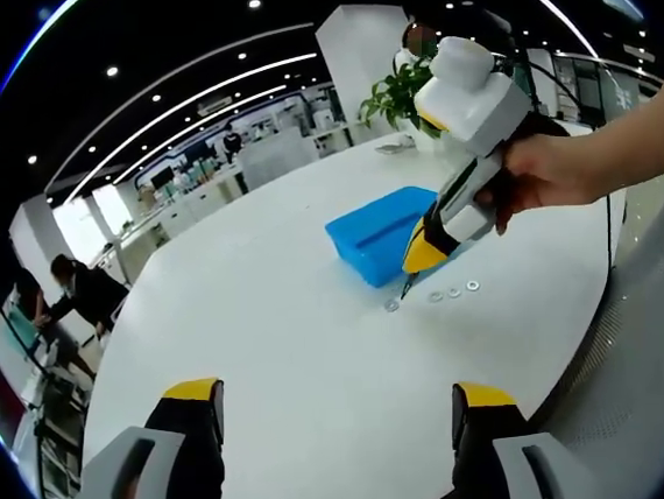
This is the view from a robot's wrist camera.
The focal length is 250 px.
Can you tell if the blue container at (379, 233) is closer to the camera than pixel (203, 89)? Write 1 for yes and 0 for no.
1
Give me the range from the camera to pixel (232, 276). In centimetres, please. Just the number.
45.1
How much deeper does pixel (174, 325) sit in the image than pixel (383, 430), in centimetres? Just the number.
22.8
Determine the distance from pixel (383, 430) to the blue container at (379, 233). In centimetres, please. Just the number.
28.9
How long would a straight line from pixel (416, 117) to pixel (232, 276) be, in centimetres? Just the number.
63.7
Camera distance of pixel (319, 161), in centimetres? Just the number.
107.3
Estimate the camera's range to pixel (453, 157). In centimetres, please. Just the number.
61.3
